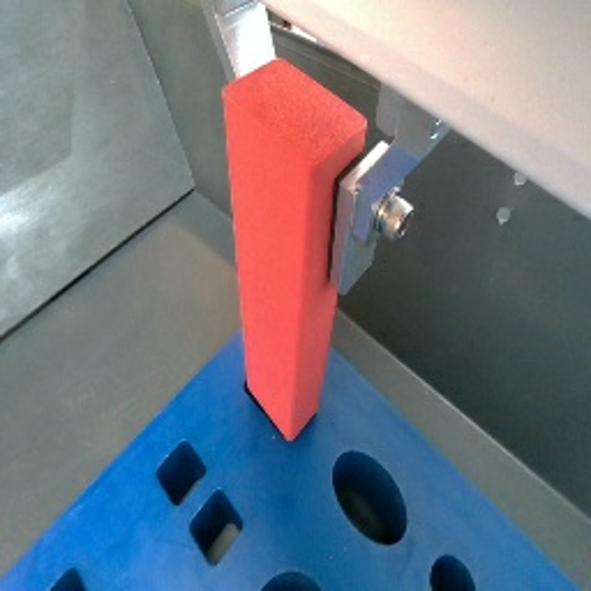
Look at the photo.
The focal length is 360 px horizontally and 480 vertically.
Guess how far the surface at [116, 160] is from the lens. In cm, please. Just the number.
37.9
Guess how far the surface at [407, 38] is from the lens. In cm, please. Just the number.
6.9
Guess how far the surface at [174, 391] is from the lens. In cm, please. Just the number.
29.3
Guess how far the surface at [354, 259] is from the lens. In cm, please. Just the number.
12.7
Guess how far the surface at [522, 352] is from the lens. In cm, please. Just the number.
24.1
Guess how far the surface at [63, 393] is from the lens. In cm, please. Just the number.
29.3
